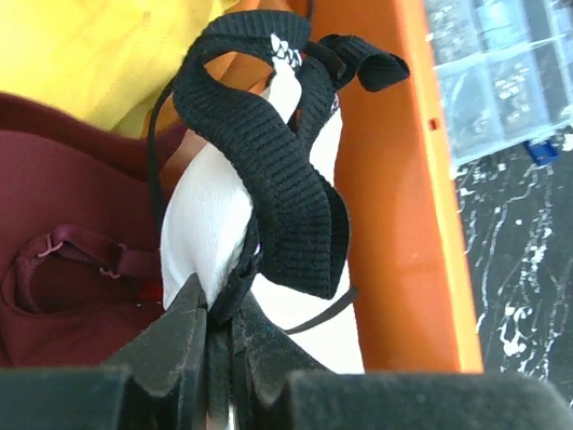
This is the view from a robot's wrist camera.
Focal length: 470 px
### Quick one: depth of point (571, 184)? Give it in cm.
45.1 centimeters.

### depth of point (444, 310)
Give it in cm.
22.4 centimeters.

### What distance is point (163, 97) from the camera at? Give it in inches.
7.8 inches.

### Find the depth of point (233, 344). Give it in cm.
9.2 centimeters.

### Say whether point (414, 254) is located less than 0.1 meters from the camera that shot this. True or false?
False.

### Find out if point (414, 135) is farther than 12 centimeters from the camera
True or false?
True.

